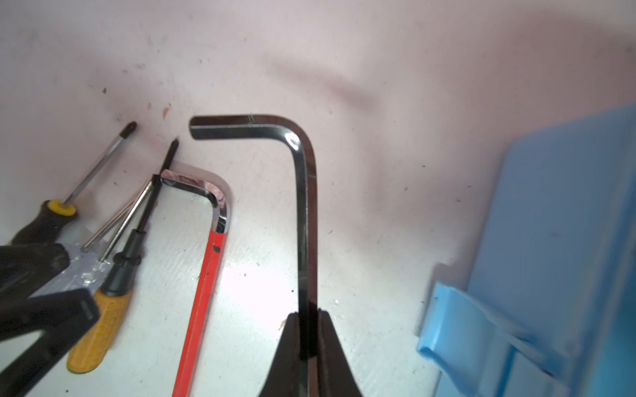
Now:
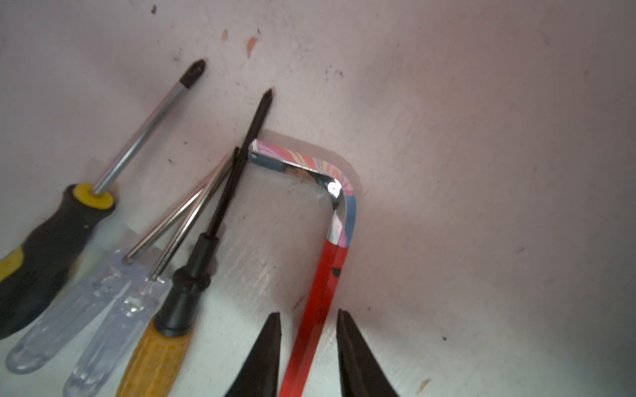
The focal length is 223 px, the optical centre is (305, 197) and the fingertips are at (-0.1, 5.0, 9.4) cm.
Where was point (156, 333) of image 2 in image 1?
[101, 294]
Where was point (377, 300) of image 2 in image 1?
[249, 268]
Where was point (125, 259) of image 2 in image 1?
[82, 248]
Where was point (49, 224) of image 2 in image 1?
[30, 226]
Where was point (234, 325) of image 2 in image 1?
[159, 292]
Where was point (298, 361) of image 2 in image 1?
[198, 310]
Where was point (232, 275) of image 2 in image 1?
[157, 257]
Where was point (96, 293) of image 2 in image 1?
[62, 272]
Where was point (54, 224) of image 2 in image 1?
[34, 226]
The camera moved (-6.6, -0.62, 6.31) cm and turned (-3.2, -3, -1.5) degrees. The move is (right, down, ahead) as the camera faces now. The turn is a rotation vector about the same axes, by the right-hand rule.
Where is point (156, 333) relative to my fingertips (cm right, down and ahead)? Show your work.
Match in image 1: (101, 294)
Lens distortion: small
Corrected for the turn = (101, 294) rotated by (3.2, 3, 1.5) degrees = (123, 271)
Shift in y = 271 - 333 = -62 px
Pixels from centre = 271 - 197 = 74 px
Depth = (focal length * move down - pixels from centre * move ahead) / shift = (223 * (-0.62) - 74 * 6.31) / (-62) = (-138.26 - 466.94) / (-62) = -605.2 / (-62) = 9.8 cm
Right of the camera ≈ -6.5 cm
Down from the camera ≈ 5.6 cm
Offset = (right, down, depth) - fingertips = (-6.5, 5.6, 9.8) - (-0.1, 5.0, 9.4) = (-6.4, 0.6, 0.4) cm
Would closing now pinch that exact spot? no
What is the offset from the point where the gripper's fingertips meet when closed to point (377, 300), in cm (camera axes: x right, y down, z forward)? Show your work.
Match in image 1: (249, 268)
Lens distortion: small
Corrected for the turn = (249, 268) rotated by (3.2, 3, 1.5) degrees = (260, 252)
Shift in x = 260 - 377 = -117 px
Pixels from centre = 260 - 305 = -45 px
Depth = (focal length * move right - pixels from centre * move ahead) / shift = (223 * (-6.6) - (-45) * 6.31) / (-117) = (-1471.8 - (-283.95)) / (-117) = -1187.85 / (-117) = 10.2 cm
Right of the camera ≈ 3.3 cm
Down from the camera ≈ 4.4 cm
Offset = (right, down, depth) - fingertips = (3.3, 4.4, 10.2) - (-0.1, 5.0, 9.4) = (3.4, -0.6, 0.8) cm
Would closing now pinch that exact spot? maybe
